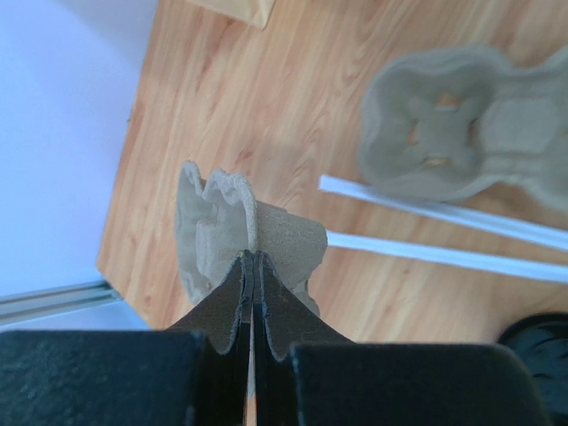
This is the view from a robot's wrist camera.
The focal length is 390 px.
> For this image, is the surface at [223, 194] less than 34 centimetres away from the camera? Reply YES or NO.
YES.
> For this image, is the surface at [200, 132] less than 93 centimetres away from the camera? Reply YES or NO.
YES.
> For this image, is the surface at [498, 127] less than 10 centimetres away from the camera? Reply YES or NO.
NO.
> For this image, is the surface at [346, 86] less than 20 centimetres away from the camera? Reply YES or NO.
NO.
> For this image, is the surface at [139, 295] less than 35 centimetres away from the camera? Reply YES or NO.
NO.
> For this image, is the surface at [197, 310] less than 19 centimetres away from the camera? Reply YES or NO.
YES.
